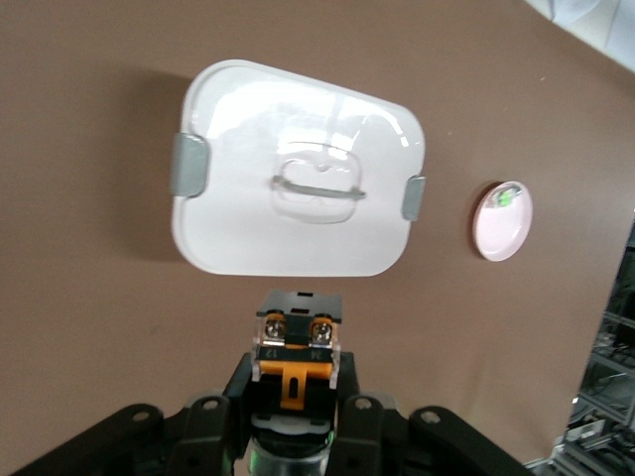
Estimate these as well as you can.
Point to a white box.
(298, 189)
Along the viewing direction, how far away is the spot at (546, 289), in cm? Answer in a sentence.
The range from the camera to the spot at (546, 289) is 104.5 cm.
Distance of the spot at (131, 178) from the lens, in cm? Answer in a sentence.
Along the camera's viewing axis, the spot at (131, 178) is 51.5 cm out.
